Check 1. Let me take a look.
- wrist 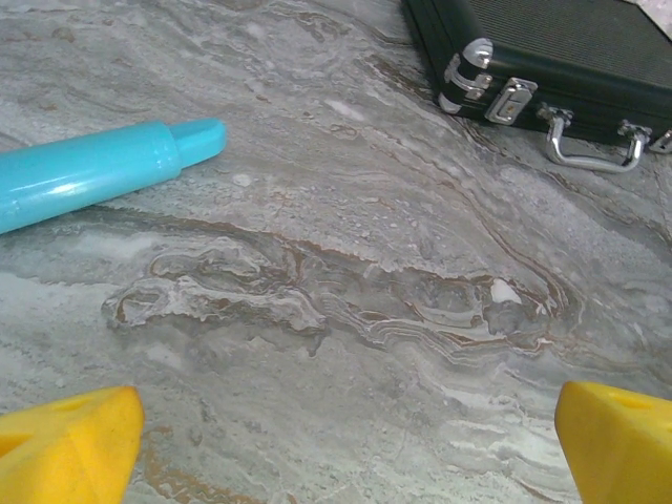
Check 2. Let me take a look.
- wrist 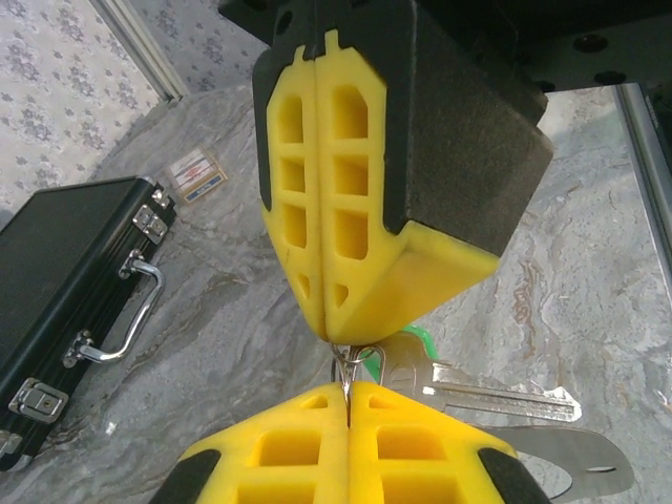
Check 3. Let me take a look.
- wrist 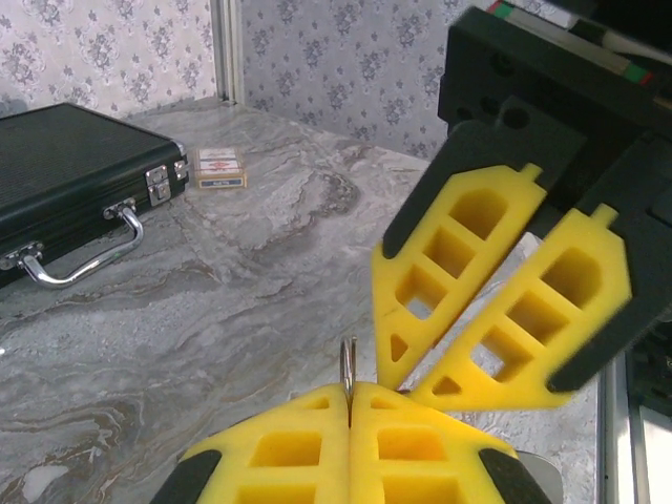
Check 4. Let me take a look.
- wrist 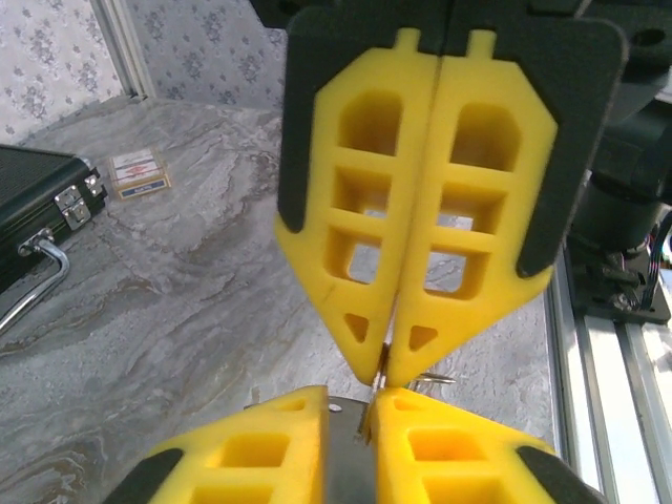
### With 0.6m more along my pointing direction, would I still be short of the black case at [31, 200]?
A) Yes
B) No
B

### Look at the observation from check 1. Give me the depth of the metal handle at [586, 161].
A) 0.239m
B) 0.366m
B

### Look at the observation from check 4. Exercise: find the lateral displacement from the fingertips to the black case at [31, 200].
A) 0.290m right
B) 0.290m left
B

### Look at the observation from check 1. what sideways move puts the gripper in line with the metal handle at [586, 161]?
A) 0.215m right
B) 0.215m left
A

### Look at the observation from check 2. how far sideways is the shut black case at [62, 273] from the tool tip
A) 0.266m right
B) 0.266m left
B

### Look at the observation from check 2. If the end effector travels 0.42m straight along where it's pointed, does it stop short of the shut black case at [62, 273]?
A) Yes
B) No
B

